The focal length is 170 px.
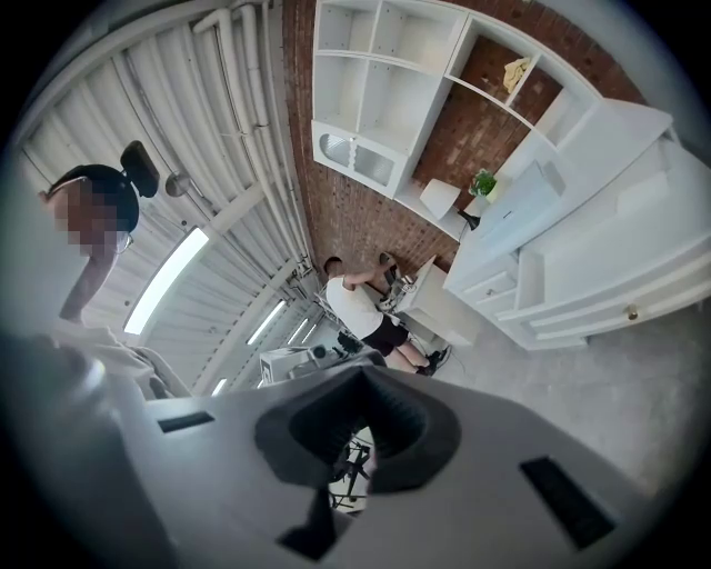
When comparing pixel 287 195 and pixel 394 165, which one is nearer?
pixel 394 165

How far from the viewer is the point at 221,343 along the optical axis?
2.624 meters

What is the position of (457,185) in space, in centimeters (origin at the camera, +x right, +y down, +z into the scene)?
(62.1, -65.8, 93.4)

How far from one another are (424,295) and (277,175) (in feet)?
6.123

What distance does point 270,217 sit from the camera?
7.242ft

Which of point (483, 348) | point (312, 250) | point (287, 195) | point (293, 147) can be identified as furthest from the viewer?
point (312, 250)

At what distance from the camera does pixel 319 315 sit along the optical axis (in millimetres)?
4687

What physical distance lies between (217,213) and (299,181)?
1.039 metres

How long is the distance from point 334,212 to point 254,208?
1.079 m

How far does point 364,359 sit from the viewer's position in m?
0.155

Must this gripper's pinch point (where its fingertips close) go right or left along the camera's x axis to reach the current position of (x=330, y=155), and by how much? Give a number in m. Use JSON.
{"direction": "left", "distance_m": 0.208}

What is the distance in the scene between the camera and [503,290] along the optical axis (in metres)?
0.581

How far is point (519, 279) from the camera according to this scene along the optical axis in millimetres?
393

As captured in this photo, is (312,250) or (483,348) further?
(312,250)

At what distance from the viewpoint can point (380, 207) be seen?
1.503 meters

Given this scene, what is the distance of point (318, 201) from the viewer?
1946mm

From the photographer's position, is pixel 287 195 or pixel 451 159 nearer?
pixel 451 159

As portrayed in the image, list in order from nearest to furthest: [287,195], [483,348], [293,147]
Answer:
1. [483,348]
2. [293,147]
3. [287,195]

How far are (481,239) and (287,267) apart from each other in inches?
134.72

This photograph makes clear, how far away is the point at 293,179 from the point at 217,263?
4.834 ft

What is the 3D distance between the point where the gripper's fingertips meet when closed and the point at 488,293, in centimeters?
77.8

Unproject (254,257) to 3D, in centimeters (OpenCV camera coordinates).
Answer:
(-176.4, -43.5, 242.9)

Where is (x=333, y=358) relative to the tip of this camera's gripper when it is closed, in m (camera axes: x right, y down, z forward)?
(-0.036, 0.056, 0.125)

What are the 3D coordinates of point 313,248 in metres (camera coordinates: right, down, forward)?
(-1.011, -0.726, 3.294)

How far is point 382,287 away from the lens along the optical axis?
2.852m

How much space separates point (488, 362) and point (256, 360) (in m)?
5.124

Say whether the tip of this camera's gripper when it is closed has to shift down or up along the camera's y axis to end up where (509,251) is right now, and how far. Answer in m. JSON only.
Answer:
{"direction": "up", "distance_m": 0.161}
